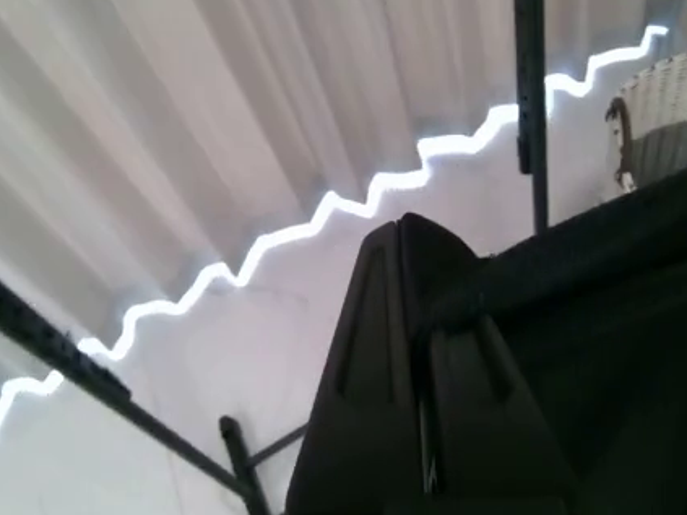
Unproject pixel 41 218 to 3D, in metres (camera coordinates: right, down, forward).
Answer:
(-0.711, -0.091, 1.248)

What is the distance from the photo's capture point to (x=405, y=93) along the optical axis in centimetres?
150.8

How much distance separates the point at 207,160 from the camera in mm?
1362

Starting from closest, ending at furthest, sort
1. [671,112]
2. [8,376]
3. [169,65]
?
[671,112], [169,65], [8,376]

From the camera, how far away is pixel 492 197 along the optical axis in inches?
56.27

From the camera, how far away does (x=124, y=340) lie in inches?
57.37

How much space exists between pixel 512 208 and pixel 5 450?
56.00 inches

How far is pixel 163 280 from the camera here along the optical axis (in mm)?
1523

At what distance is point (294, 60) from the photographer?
4.218 feet

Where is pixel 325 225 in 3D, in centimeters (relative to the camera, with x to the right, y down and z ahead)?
(-5.5, -9.3, 153.9)

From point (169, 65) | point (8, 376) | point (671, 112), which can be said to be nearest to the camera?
point (671, 112)

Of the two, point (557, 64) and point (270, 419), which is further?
point (557, 64)

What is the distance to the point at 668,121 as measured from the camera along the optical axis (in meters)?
0.97

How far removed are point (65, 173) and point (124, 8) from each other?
0.39 m

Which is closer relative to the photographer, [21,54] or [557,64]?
[21,54]

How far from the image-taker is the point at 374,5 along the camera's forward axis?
1.29 meters

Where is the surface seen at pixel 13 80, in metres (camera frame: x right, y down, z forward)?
(-0.647, -0.347, 1.039)

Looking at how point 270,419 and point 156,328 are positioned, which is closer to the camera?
point 270,419

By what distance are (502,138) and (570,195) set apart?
307 mm

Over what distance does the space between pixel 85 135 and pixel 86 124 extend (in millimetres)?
27

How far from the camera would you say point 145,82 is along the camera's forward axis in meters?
1.16

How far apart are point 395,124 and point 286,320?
67.2 cm

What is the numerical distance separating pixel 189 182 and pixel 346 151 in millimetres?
456
